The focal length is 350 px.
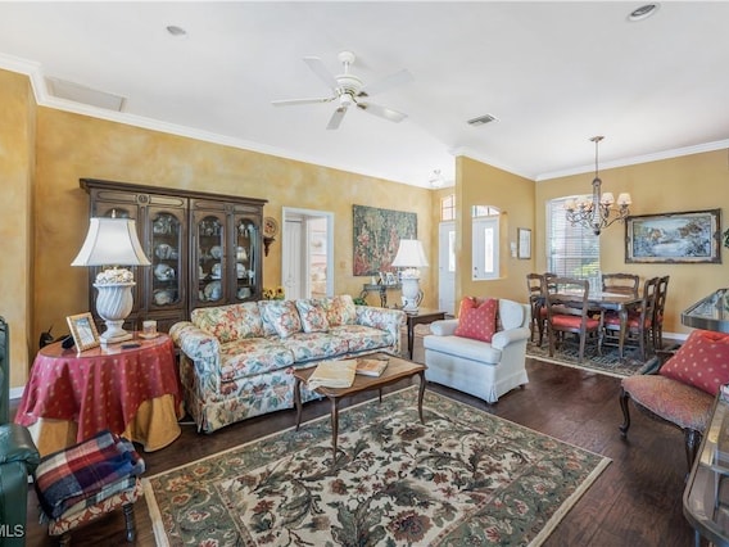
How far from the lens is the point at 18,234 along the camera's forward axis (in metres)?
2.94

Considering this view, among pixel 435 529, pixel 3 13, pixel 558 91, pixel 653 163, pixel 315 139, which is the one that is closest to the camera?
pixel 435 529

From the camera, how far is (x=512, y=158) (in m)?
5.90

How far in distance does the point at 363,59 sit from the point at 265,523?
3.32 metres

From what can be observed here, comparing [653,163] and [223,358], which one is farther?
[653,163]

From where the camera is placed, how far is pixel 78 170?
3.65 metres

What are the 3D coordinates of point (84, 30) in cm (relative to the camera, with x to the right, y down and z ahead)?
(-210, -182, 248)

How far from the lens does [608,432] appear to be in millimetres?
2732

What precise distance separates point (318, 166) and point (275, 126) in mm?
1494

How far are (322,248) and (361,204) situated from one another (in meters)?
1.11

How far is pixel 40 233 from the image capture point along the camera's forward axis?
3460 mm

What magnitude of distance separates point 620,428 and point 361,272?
176 inches

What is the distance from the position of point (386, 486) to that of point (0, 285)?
3.61 metres

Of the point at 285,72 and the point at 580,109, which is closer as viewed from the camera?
the point at 285,72

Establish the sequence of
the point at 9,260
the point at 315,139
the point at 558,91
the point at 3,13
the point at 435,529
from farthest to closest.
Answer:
the point at 315,139
the point at 558,91
the point at 9,260
the point at 3,13
the point at 435,529

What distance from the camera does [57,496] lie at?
1.40 meters

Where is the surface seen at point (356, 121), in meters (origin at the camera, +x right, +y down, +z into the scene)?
(-0.11, -1.86, 4.25)

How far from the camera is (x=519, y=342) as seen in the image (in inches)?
135

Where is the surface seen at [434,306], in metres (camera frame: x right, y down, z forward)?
(1.56, 0.74, 8.01)

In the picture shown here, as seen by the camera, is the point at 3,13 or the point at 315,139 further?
the point at 315,139

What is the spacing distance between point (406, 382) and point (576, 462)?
1.68 meters

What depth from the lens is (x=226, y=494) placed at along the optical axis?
1873mm

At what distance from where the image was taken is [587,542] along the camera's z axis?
1.65m
